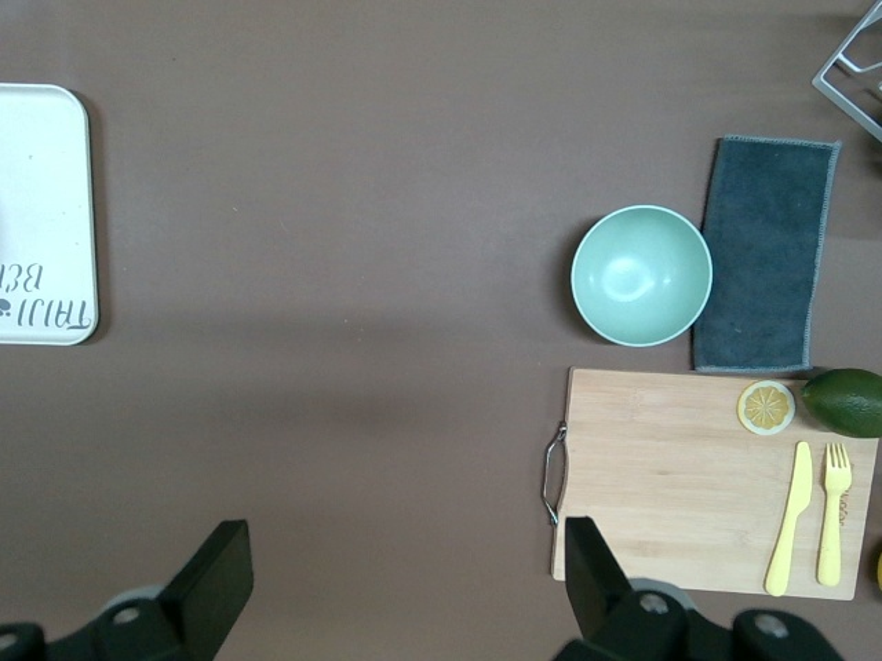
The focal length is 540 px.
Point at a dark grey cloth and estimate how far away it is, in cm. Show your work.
Pixel: (769, 185)
Opposite edges: (746, 371), (777, 139)
Apparent span = √((777 - 746)² + (371 - 139)²) = 234 px
Real span ≈ 23.7 cm
Depth = focal length · real span / apparent span = 540 · 23.7 / 234 = 54.7 cm
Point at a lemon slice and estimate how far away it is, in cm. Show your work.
Pixel: (766, 406)
Opposite edges: (737, 407), (794, 407)
Apparent span = 794 - 737 = 57 px
Real span ≈ 5.9 cm
Depth = focal length · real span / apparent span = 540 · 5.9 / 57 = 55.9 cm
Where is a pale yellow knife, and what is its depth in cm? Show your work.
Pixel: (801, 482)
Opposite edges: (774, 595), (808, 449)
Apparent span = √((808 - 774)² + (595 - 449)²) = 150 px
Real span ≈ 16.5 cm
Depth = focal length · real span / apparent span = 540 · 16.5 / 150 = 59.4 cm
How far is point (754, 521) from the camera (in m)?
0.57
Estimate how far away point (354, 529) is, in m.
0.59
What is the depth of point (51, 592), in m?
0.60
